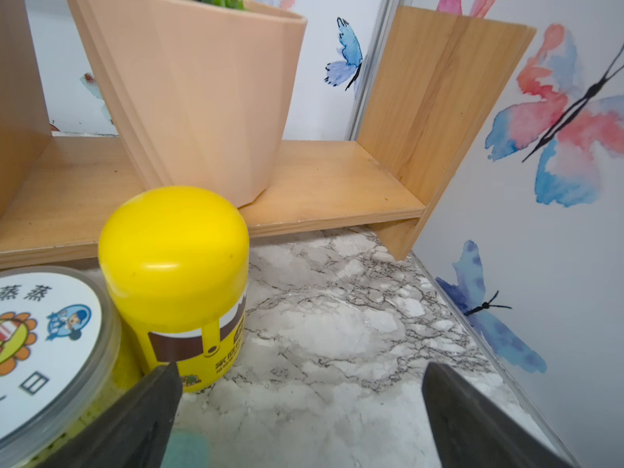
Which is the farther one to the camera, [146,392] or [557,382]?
[557,382]

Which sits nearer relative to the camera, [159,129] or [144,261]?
[144,261]

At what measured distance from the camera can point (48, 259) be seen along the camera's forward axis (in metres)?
0.152

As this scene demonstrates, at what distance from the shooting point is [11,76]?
0.163 metres

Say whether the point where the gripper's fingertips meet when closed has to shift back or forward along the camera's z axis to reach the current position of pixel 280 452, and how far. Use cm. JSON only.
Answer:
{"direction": "forward", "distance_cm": 7.1}

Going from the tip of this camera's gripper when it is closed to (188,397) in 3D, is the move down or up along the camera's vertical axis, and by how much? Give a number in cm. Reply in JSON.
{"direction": "down", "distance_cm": 5.5}

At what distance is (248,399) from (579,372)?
0.973ft

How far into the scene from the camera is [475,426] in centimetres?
7.4

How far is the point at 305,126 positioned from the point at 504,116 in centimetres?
32.0

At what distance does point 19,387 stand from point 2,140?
0.519 ft

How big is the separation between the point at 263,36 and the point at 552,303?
332 mm

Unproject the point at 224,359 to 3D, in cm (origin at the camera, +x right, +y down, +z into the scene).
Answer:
(-5.8, 7.7, 16.8)

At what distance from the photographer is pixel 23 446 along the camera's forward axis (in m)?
0.083

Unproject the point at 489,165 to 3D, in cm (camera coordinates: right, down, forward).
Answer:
(20.2, -7.3, 31.5)

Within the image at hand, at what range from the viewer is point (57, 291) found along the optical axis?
0.388 feet

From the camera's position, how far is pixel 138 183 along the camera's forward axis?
0.686ft

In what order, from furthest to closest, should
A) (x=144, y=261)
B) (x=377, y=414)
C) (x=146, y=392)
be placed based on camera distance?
(x=377, y=414) > (x=144, y=261) > (x=146, y=392)

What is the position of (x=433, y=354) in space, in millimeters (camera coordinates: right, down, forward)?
(109, 102, 247)

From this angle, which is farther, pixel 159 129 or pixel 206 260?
pixel 159 129

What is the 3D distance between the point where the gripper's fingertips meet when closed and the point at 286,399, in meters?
0.113

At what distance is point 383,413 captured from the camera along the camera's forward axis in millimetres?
199

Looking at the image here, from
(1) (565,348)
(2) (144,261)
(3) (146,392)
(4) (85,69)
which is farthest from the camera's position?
(4) (85,69)

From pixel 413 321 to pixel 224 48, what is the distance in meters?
0.261

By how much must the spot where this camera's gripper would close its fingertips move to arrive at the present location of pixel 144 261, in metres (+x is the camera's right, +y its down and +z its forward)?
(-0.068, -0.039, 0.015)

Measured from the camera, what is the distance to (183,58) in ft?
0.394

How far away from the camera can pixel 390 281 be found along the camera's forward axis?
0.302 meters

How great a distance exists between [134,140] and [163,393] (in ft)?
0.457
